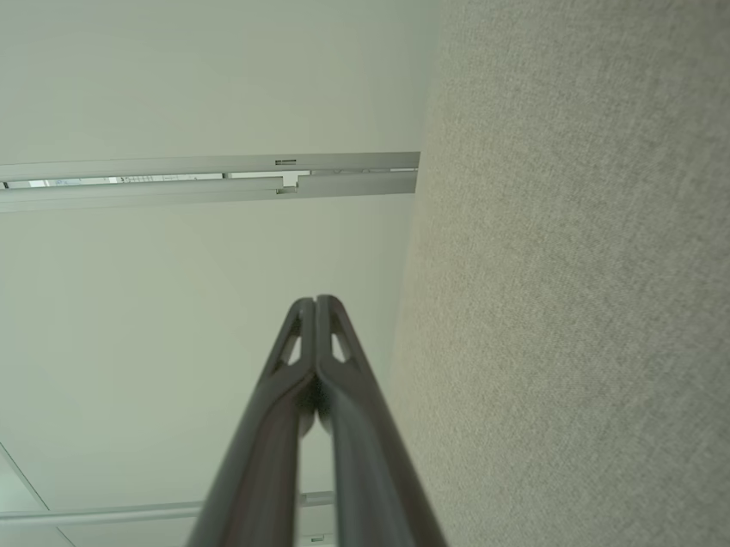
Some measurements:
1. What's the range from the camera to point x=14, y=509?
109.8 centimeters
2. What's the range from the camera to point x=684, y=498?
15.0 centimeters
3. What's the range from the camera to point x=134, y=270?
75.3 centimeters
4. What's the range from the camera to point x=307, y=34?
60.6 centimeters
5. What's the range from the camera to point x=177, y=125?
64.1 centimeters
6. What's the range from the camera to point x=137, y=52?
57.4 centimeters
